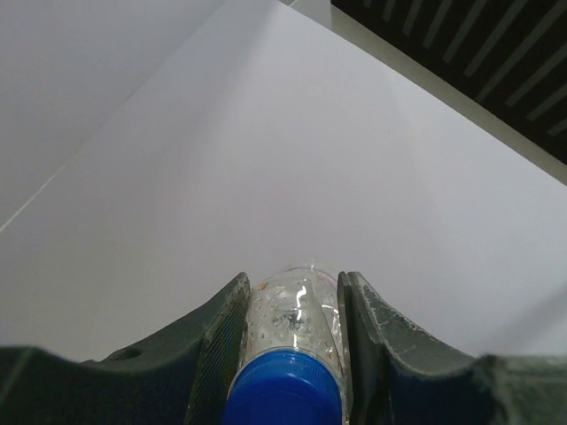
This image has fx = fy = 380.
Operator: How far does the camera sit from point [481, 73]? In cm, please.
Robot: It's roughly 222.9cm from the lens.
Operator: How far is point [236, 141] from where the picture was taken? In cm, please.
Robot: Maybe 81.1cm.
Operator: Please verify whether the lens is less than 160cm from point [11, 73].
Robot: yes
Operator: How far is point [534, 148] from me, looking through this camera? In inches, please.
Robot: That's 90.8in.
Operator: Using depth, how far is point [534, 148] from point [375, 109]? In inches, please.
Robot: It comes to 82.6in.
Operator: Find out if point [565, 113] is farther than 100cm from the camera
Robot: yes
